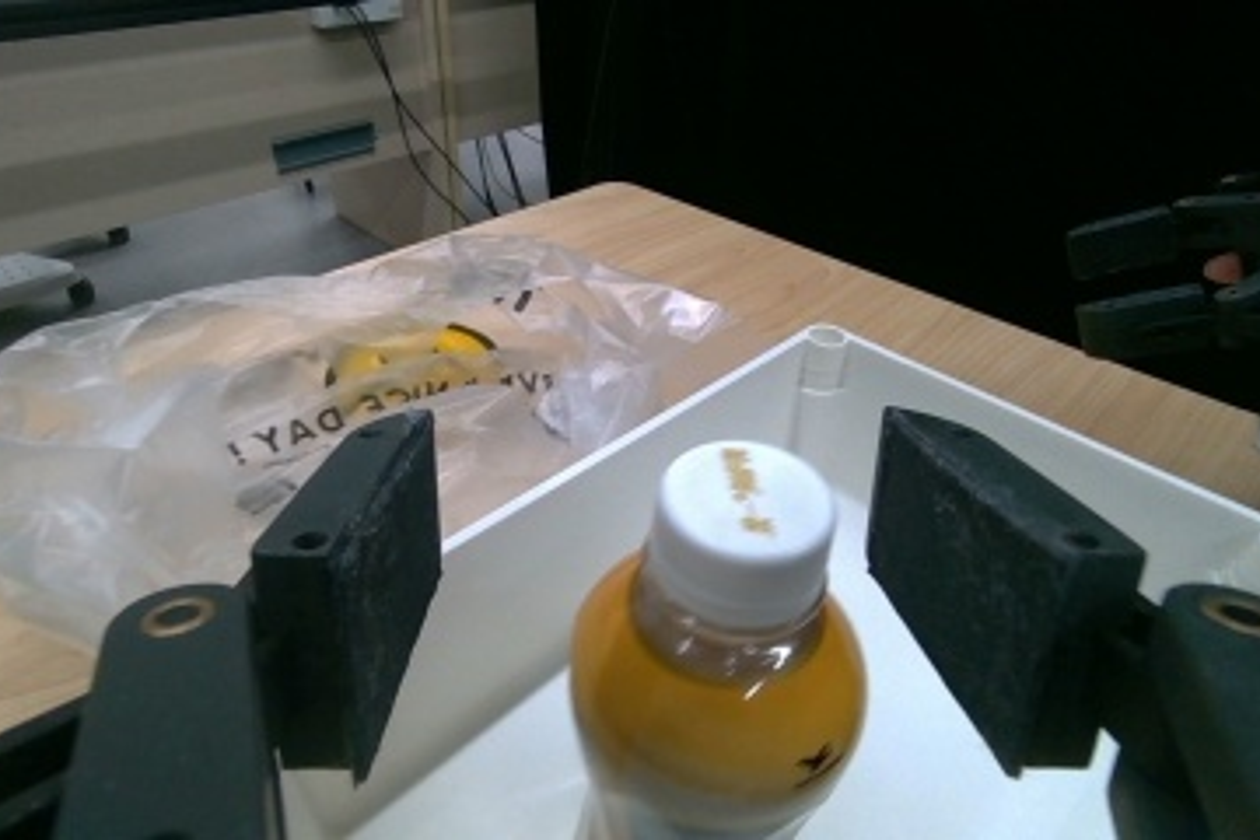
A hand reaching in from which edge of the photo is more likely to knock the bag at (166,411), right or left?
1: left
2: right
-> 1
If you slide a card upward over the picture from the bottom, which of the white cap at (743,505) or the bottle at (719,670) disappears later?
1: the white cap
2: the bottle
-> 1
